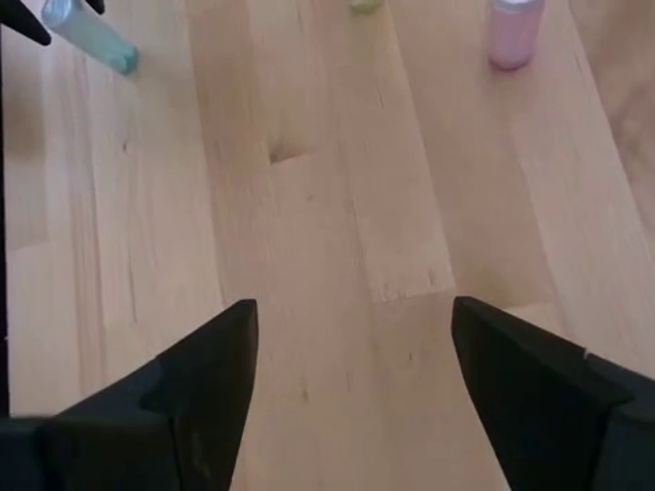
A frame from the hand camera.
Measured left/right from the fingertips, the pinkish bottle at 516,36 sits 8.7 centimeters to the right.
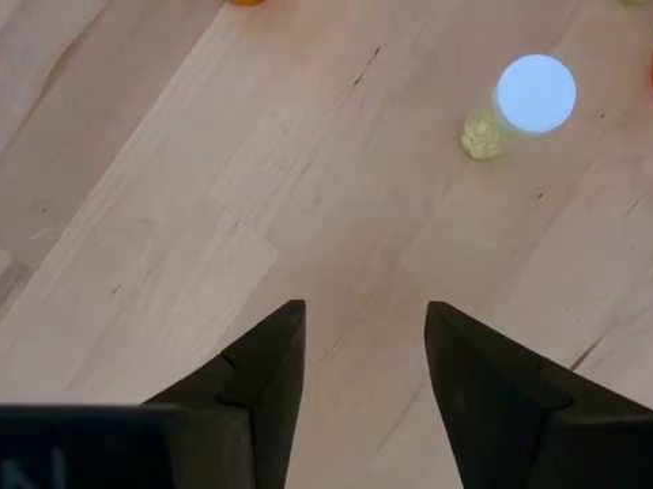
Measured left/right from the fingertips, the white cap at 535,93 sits 6.0 centimeters to the right.
